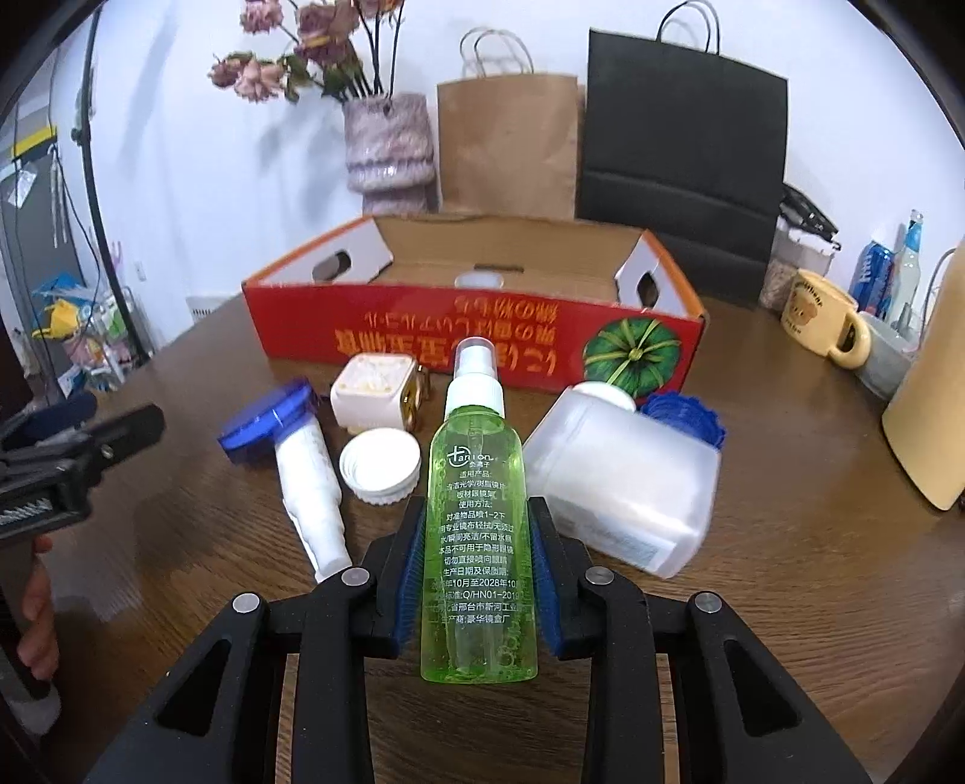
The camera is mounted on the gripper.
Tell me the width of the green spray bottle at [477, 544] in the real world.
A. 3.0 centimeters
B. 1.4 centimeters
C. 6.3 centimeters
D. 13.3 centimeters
A
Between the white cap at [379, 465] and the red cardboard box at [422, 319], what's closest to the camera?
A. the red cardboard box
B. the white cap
B
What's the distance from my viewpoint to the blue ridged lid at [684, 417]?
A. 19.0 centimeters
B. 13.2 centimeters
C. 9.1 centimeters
A
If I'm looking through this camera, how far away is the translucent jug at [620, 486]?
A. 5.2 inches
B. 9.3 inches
A
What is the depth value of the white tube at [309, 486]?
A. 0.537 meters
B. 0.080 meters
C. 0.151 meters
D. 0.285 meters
C
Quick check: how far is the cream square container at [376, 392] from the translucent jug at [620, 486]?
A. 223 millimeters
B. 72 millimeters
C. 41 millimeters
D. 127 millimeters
D
